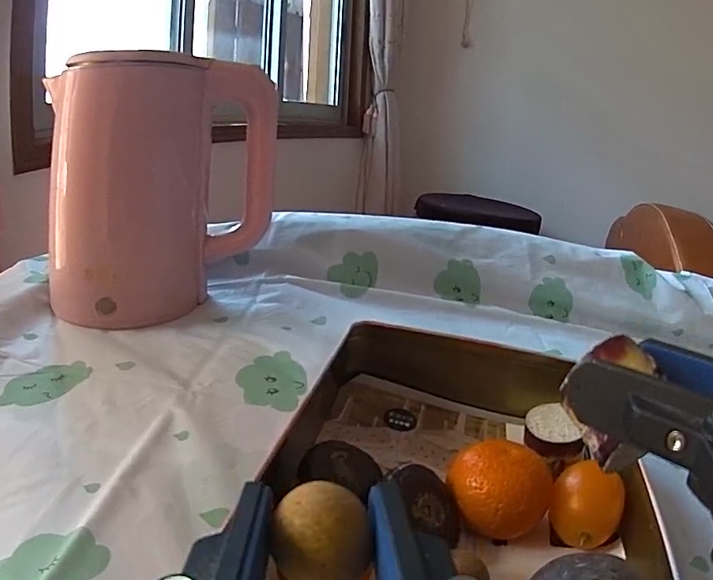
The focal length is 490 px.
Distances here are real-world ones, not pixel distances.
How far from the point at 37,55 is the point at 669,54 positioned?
2670 mm

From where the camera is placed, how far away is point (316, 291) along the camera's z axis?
1.379 feet

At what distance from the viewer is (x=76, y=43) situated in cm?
98.1

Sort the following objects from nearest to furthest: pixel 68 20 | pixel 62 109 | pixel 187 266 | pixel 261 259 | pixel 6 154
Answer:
pixel 62 109 → pixel 187 266 → pixel 261 259 → pixel 6 154 → pixel 68 20

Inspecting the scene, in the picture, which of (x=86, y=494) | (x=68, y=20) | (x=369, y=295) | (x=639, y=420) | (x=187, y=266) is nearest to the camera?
(x=639, y=420)

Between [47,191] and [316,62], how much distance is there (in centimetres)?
159.5

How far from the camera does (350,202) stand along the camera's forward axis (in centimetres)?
243.1

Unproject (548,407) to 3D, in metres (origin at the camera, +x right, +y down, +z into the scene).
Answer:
(0.100, 0.057, 0.231)

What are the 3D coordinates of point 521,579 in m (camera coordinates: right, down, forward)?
(0.069, 0.112, 0.160)

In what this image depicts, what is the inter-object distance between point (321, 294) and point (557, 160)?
2340 mm

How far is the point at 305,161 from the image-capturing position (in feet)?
6.52

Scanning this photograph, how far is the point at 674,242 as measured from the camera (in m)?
1.26

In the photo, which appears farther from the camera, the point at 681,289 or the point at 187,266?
the point at 681,289

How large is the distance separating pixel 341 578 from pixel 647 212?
5.999 feet

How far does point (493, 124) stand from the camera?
2433 mm

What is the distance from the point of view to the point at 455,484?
0.598 feet

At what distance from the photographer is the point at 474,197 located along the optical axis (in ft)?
7.99

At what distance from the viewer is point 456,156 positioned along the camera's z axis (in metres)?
2.55

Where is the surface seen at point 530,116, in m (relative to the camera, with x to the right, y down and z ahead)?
(0.925, -0.948, 2.346)

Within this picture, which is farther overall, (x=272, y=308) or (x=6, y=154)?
(x=6, y=154)

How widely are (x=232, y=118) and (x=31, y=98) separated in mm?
806

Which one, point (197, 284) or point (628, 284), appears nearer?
point (197, 284)

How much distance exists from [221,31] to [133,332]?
5.099 ft
